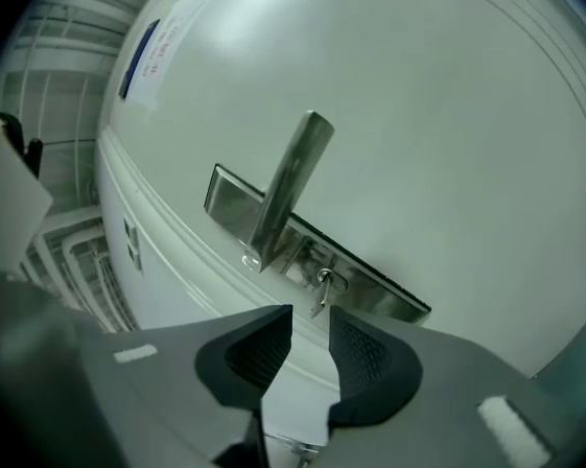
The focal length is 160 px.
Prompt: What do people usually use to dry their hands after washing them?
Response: A towel

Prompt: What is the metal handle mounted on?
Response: A pale, smooth door

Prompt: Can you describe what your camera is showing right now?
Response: I see a pale door up close, tilted in my view, with a metal handle on a long metal backplate and a key below the handle. My two gripper fingers with dark ridged pads reach in from the bottom. Pipes and an exposed ceiling are visible off to the left.

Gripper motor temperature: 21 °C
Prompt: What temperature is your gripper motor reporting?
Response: 21 °C

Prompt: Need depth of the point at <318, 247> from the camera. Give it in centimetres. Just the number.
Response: 16.5

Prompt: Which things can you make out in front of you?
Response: I can make out a door, a metal handle on a backplate, a key in a lock, a sign on the door, some wall switches, pipes and my gripper fingers.

